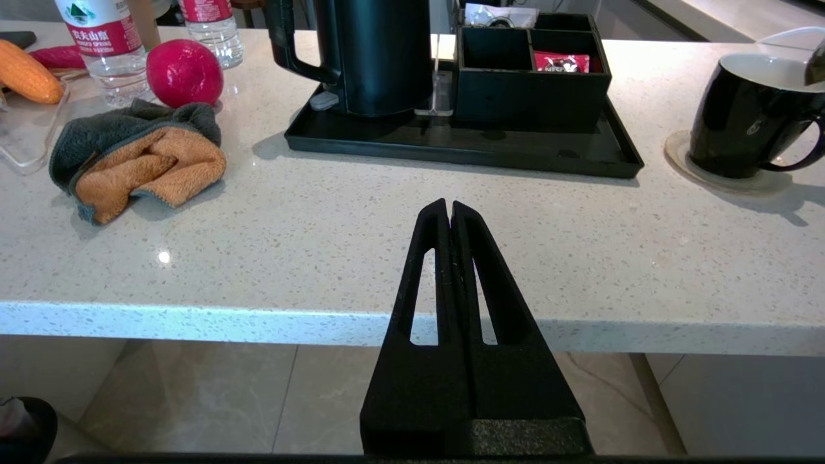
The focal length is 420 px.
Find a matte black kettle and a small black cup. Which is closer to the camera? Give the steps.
Matte black kettle: at (374, 69), depth ≈ 44.5 cm
Small black cup: at (760, 107), depth ≈ 35.9 cm
Compare the depths: 35.9 < 44.5
Closer to the camera: small black cup
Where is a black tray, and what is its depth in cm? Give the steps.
Location: (405, 136)
Endpoints: (300, 111), (630, 139)
Span in pixels = √((630 − 300)² + (139 − 111)²) = 331 px
True span ≈ 36.6 cm
Depth = focal length × true span / span in pixels = 420 × 36.6 / 331 = 46.4 cm
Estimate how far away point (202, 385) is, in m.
1.166
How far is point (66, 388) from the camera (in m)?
1.044
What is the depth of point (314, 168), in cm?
41.9
